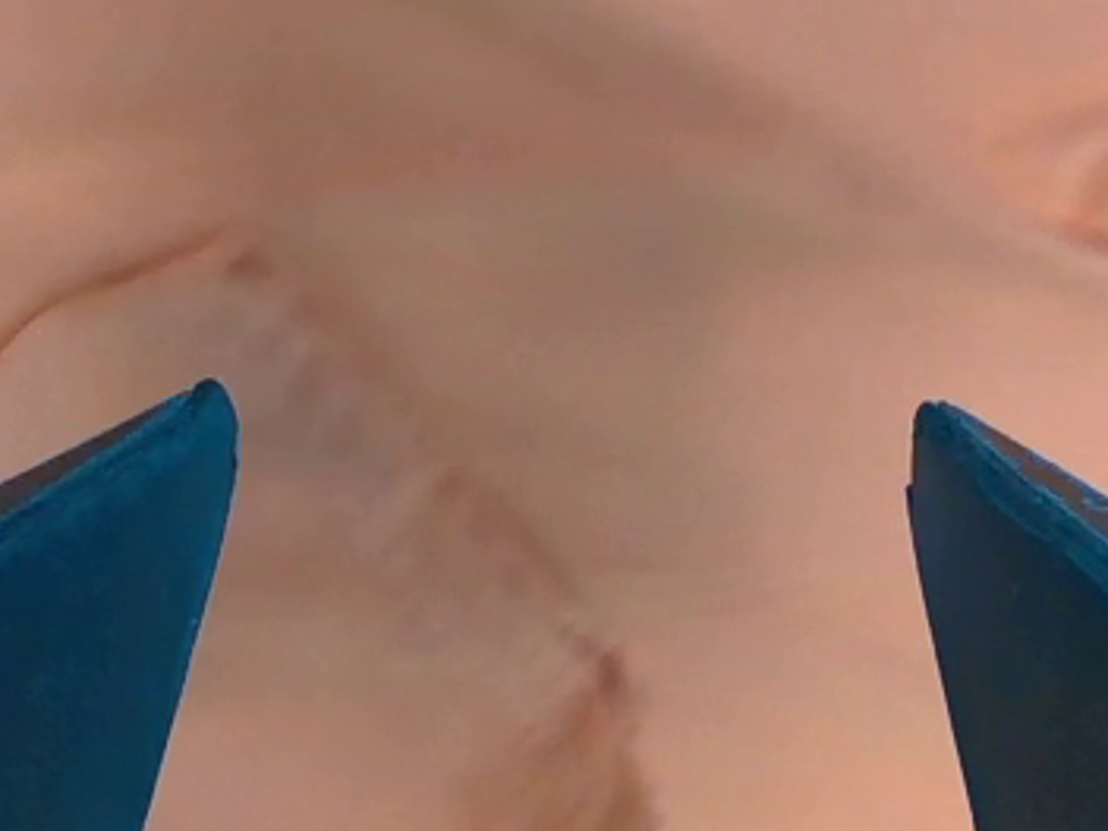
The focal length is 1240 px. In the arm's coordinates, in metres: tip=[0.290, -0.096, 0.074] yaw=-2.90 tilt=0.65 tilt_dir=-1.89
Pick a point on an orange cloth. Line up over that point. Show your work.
Orange cloth: at (596, 4)
Where the gripper would land: (435, 259)
Offset right in the image ≈ 0.029 m
Offset up in the image ≈ 0.041 m
Image right, in the arm's axes = (cos(yaw), sin(yaw)) = (cos(-2.90), sin(-2.90)) = (-0.971, -0.239)
Image up, in the arm's axes = (-sin(yaw), cos(yaw)) = (0.239, -0.971)
Move = offset right × image right + offset up × image up = 0.029 × (-0.971, -0.239) + 0.041 × (0.239, -0.971) = (-0.018, -0.047) m
Goal = tip + move = (0.290, -0.096) + (-0.018, -0.047) = (0.272, -0.143) m
Length of the move = √((-0.018)² + (-0.047)²) = 0.050 m
Lined up before moving (within 0.02 m)? 0.050 ≥ 0.02, so no
